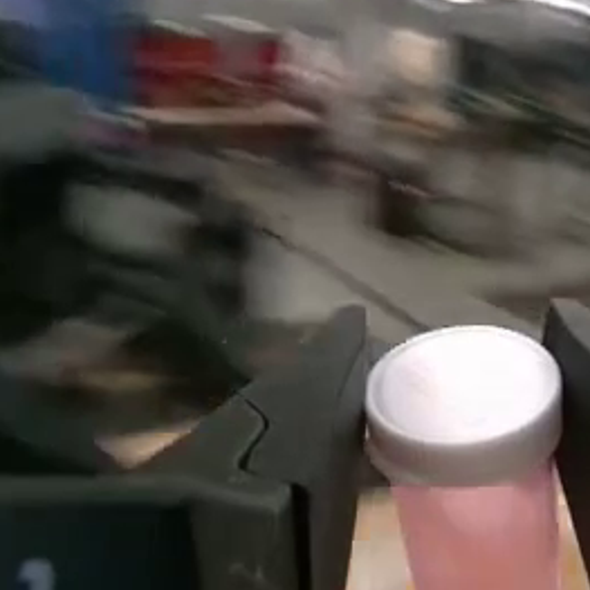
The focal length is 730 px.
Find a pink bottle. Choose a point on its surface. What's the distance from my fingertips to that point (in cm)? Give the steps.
Where the fingertips would meet: pixel (450, 333), depth ≈ 10.9 cm
Pink bottle: pixel (463, 395), depth ≈ 9.4 cm
Ahead = object depth − fingertip depth = 9.4 − 10.9 = -1.5 cm
Right of the fingertips ≈ 0.0 cm
Down from the fingertips ≈ 0.5 cm
Distance = √(ahead² + right² + down²) = √((-1.5)² + 0.0² + 0.5²) = 1.6 cm
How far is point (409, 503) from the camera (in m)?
0.10
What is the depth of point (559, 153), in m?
4.69
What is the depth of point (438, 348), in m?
0.10
